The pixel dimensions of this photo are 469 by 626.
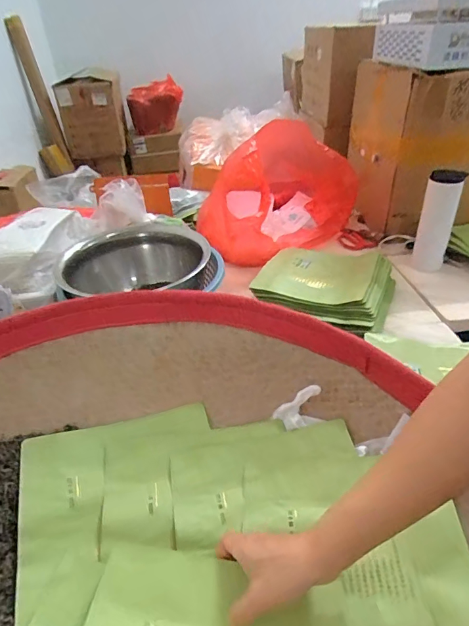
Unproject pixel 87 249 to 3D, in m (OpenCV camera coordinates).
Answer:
(-0.297, -0.128, 0.829)

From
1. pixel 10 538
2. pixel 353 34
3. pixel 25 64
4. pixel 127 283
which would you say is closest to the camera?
pixel 10 538

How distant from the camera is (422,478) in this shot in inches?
13.44

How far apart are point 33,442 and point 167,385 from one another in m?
0.18

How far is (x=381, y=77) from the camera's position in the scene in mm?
1051

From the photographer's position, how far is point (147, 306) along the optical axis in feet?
1.88

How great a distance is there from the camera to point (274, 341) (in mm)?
591

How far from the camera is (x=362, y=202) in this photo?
1.19 metres

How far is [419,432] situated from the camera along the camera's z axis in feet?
1.14

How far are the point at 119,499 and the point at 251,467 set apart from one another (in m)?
0.17

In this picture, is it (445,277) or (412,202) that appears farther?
(412,202)

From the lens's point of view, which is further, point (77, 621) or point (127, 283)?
point (127, 283)

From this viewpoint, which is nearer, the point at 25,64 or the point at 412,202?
the point at 412,202

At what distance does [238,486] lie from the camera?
0.52 metres

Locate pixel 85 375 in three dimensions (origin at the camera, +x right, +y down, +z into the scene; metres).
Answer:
(-0.209, 0.088, 0.578)

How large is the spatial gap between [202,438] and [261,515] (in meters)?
0.12

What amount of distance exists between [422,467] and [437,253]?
74.3 centimetres

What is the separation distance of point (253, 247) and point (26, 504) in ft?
2.23

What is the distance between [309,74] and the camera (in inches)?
57.73

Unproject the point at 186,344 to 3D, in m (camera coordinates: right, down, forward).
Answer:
(-0.070, 0.045, 0.598)

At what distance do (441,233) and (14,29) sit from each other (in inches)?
78.66

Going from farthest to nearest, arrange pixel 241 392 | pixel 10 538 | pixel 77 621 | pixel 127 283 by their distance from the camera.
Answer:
pixel 127 283, pixel 241 392, pixel 10 538, pixel 77 621

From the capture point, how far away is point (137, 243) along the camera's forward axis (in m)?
0.89
